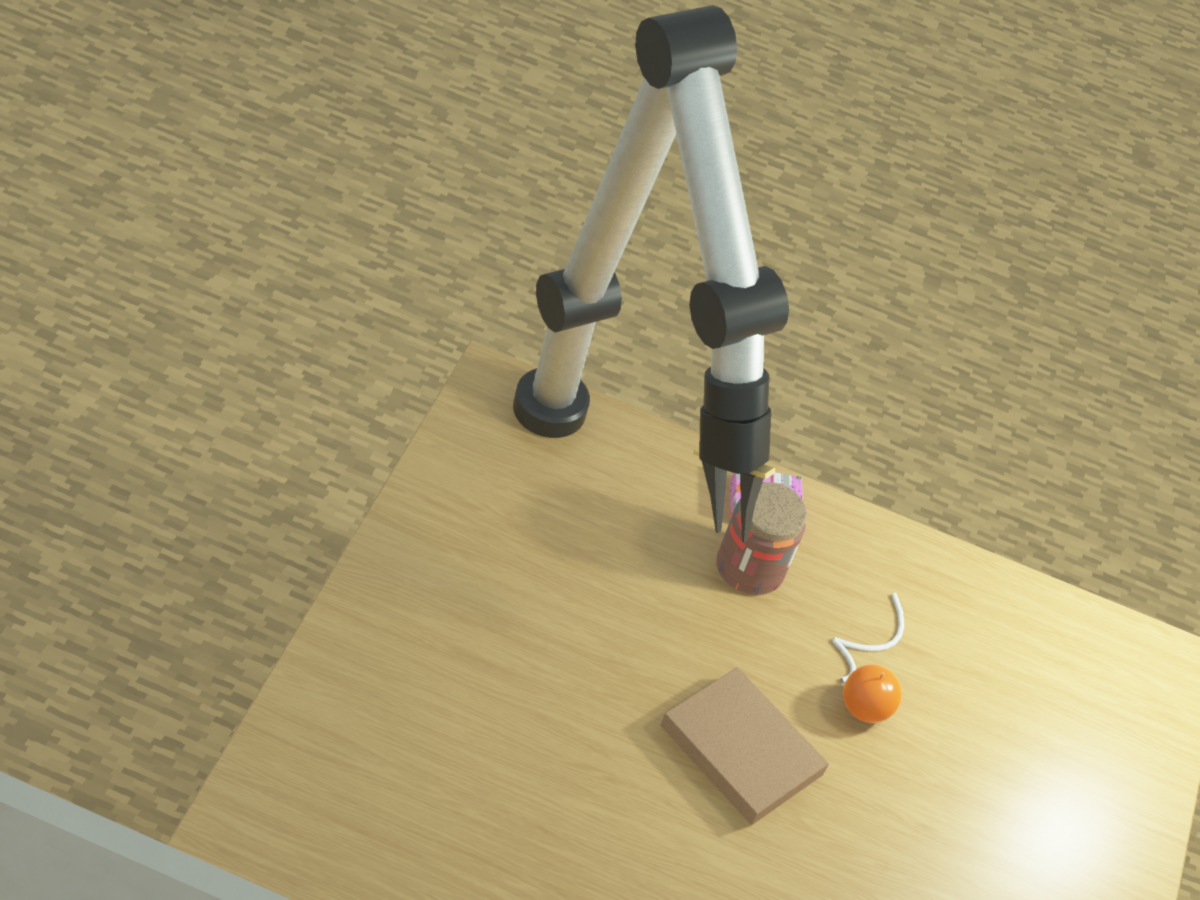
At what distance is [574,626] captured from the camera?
222.8 cm

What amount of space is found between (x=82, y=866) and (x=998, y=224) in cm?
270.3

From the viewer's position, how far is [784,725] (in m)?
2.166

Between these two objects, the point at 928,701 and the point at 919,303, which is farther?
the point at 919,303

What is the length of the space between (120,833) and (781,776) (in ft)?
2.988

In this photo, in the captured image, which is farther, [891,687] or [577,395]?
[577,395]

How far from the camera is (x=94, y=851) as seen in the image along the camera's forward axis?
1.374 m

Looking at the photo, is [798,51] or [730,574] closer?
[730,574]

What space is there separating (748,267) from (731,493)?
479mm

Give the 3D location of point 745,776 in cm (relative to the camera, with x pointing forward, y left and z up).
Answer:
(211.5, -15.0, -33.8)

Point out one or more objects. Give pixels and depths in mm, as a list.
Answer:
- jar (765,541): 2228 mm

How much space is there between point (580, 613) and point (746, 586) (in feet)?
0.631

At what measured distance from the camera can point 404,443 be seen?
3169mm

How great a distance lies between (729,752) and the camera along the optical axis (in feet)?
6.991

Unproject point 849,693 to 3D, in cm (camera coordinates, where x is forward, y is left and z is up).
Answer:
(219.3, -26.7, -26.1)

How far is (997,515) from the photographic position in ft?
10.842

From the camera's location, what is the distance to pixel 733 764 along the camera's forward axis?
6.963 ft

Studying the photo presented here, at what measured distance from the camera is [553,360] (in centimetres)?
232.3
